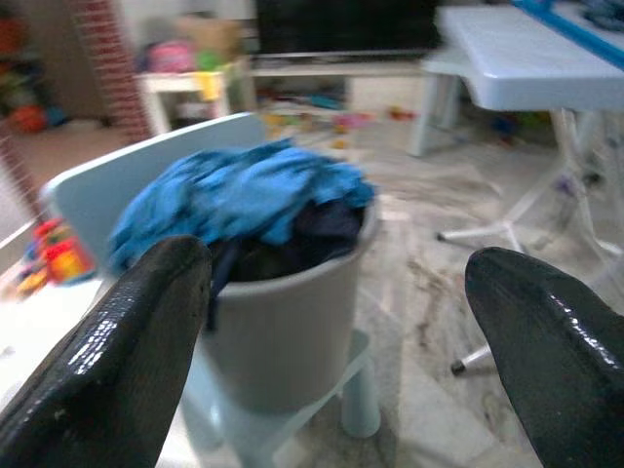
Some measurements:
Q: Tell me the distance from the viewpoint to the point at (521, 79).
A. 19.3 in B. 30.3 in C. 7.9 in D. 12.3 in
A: A
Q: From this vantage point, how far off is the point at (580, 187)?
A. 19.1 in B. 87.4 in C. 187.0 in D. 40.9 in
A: D
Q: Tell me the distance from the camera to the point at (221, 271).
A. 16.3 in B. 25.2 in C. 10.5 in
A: A
